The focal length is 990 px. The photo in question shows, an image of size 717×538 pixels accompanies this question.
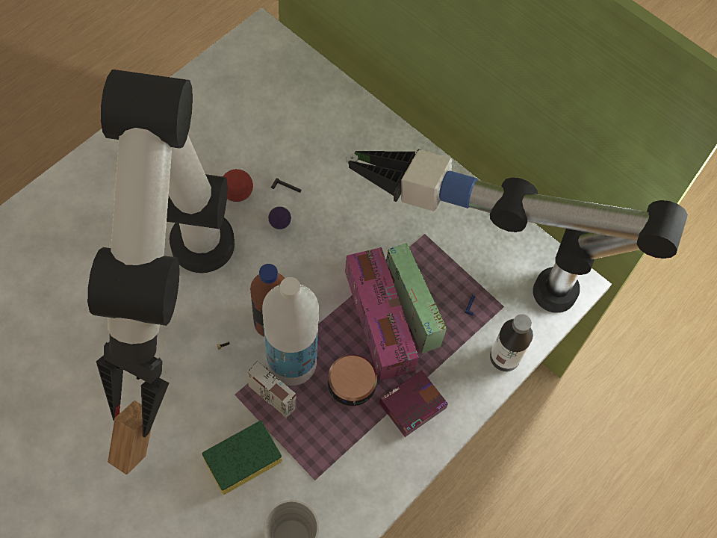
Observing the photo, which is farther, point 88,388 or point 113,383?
point 88,388

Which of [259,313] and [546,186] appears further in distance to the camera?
[546,186]

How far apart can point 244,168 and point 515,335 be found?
63.5 cm

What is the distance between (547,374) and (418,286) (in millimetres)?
804

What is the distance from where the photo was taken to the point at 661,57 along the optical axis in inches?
57.91

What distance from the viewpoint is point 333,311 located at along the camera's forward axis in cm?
180.3

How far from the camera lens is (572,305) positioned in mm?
1827

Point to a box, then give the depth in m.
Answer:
(415, 299), 1.726 m

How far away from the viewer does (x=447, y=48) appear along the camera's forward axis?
72.46 inches

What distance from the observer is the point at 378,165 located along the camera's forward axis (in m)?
1.729

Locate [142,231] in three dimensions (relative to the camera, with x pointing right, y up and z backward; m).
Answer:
(-0.275, 0.048, -1.262)

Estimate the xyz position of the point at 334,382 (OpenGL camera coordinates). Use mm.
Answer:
(-42, -195, -1704)

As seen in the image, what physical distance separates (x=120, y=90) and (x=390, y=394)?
730 millimetres

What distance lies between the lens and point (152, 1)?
2875 mm

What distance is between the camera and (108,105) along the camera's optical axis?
124.4cm

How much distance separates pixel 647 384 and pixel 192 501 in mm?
1261

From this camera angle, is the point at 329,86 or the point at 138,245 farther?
the point at 329,86

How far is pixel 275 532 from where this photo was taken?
1.619m
